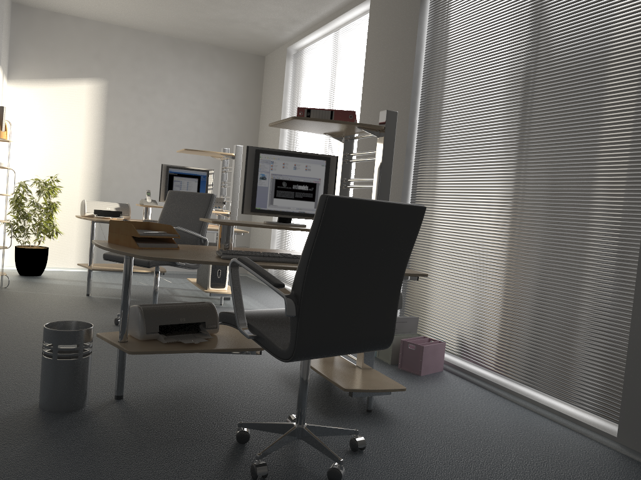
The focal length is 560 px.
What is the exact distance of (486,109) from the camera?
3.64m

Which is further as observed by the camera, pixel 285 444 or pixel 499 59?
pixel 499 59

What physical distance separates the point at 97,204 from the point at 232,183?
1293 mm

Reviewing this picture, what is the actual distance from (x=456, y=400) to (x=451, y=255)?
1118mm

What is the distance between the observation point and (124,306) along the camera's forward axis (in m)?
2.64

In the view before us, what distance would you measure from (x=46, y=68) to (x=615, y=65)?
5.97 metres

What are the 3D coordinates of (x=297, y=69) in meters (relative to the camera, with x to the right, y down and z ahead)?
(-0.27, -2.05, 6.66)

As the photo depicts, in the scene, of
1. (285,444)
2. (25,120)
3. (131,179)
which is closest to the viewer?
(285,444)

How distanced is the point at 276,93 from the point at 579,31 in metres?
4.50

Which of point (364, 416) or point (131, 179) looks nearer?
point (364, 416)

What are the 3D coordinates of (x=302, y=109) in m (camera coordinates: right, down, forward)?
(-0.10, -0.72, 3.04)

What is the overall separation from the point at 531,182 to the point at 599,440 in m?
1.44

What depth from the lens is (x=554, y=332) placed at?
3.05 m

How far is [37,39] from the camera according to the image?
6327mm

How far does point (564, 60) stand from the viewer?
3099 mm

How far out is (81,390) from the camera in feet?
8.21

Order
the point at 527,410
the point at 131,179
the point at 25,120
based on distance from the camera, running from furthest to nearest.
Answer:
1. the point at 131,179
2. the point at 25,120
3. the point at 527,410

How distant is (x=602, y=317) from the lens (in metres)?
2.79

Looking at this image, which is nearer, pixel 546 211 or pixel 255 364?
pixel 546 211

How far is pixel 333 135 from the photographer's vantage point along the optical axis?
11.1 feet

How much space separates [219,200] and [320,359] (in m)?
2.83

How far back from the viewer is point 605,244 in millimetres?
2805

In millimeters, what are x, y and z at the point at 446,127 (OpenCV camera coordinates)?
(906, -816, 4007)
